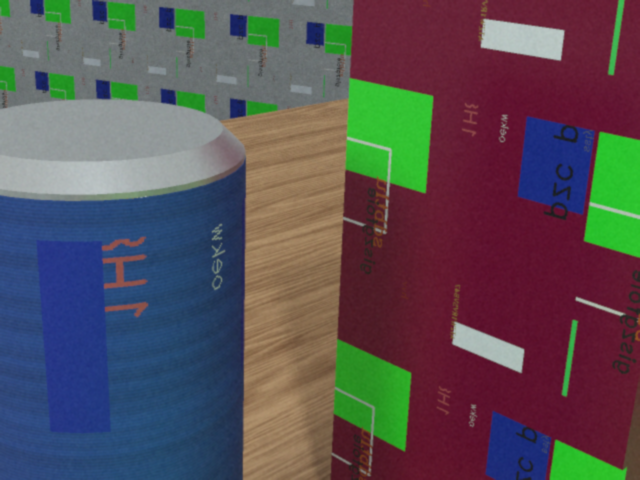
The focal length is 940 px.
[request] Please report the distance between the lens and the spot at (373, 442). Use cm.
[reply] roughly 25.2 centimetres
[request] What's the distance to the spot at (548, 365) from the camera position? Use cm.
[reply] roughly 20.7 centimetres
[request] i need the depth for the spot at (341, 133)
Use cm.
[reply] roughly 71.9 centimetres
[request] checking depth order, the spot at (32, 417) or the spot at (441, 271) nearer the camera?
[reply] the spot at (32, 417)
[request] How far into the scene is the spot at (548, 158), counting from the camera? Use cm.
[reply] roughly 19.5 centimetres
